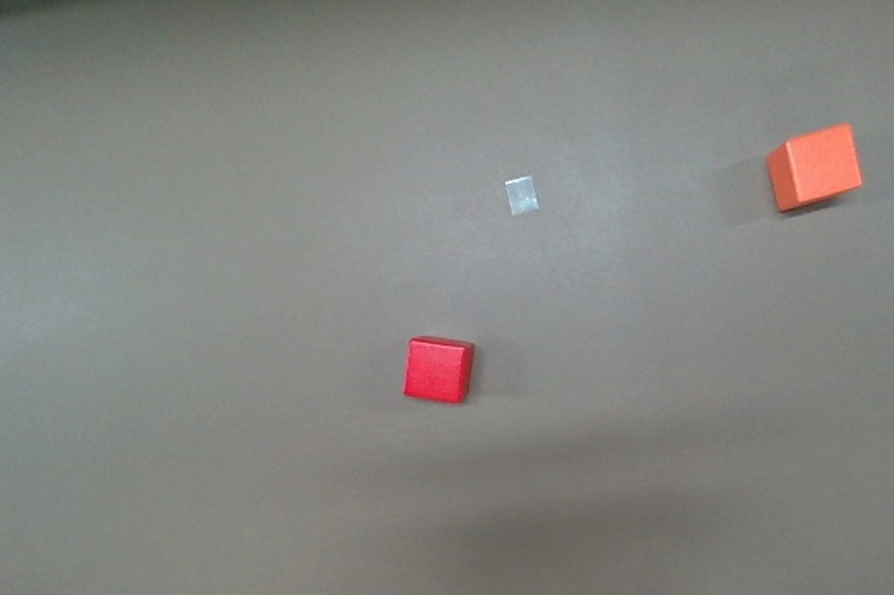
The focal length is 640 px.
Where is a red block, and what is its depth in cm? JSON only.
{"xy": [437, 361], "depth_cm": 53.4}
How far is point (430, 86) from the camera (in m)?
0.550
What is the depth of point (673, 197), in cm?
54.2
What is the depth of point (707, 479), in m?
0.566
